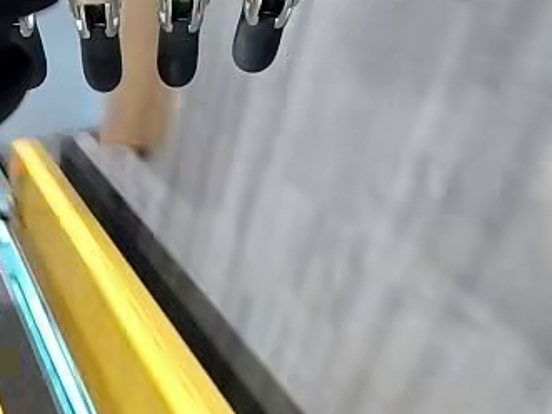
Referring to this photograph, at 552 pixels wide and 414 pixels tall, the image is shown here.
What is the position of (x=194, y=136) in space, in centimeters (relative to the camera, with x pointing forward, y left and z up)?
(98.0, 15.1, 13.3)

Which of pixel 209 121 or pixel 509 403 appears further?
pixel 209 121

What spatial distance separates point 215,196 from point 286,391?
1.129ft

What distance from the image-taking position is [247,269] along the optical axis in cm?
93.3

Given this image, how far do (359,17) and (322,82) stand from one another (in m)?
0.097

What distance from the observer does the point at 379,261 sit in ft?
2.343

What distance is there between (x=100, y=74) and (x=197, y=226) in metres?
0.865

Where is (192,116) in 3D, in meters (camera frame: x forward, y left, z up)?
(0.971, 0.153, 0.170)

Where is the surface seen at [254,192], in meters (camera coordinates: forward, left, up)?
(0.876, 0.036, 0.023)

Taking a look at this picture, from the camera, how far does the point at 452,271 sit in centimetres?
64.2

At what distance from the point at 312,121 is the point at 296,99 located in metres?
0.042

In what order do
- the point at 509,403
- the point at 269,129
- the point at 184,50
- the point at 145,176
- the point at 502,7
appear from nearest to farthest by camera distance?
the point at 184,50 < the point at 502,7 < the point at 509,403 < the point at 269,129 < the point at 145,176

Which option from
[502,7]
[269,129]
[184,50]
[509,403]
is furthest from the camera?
[269,129]

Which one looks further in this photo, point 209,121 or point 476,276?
point 209,121

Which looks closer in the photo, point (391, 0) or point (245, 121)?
point (391, 0)

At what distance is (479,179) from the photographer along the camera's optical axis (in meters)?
0.596

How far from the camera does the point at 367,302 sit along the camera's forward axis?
74.4cm

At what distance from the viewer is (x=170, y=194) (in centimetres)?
109.5

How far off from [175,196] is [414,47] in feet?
1.977

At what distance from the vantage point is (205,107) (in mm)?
931

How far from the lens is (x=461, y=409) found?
0.675 m

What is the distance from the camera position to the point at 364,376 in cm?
77.8
